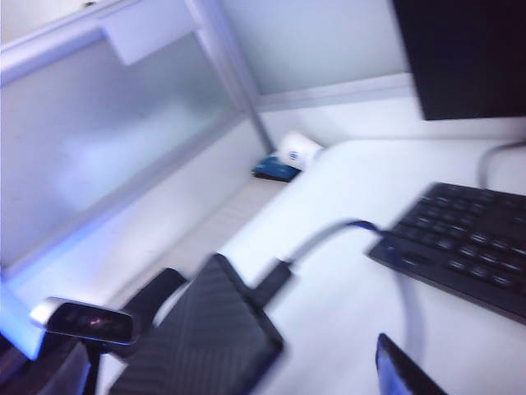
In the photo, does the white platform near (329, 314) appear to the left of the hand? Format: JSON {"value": false}
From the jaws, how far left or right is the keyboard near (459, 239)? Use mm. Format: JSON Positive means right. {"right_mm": 192}
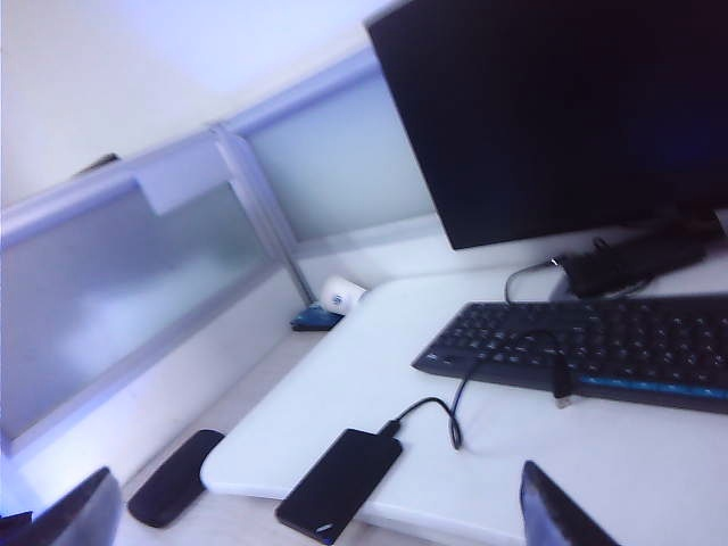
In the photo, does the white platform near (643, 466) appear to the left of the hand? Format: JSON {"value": false}
